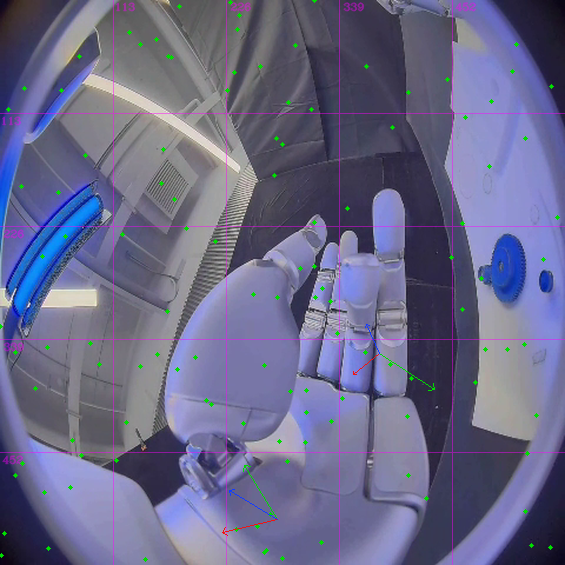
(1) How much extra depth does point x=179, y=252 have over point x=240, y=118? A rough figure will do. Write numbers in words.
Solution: fifty-nine centimetres
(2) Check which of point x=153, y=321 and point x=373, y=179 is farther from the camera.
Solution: point x=153, y=321
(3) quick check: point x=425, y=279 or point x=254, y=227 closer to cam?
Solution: point x=425, y=279
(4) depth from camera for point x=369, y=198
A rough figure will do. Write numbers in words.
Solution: seventy-nine centimetres
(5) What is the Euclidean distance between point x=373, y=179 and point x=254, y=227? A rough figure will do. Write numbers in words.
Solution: eighty-three centimetres
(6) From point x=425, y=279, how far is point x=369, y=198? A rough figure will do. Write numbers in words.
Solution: forty-seven centimetres
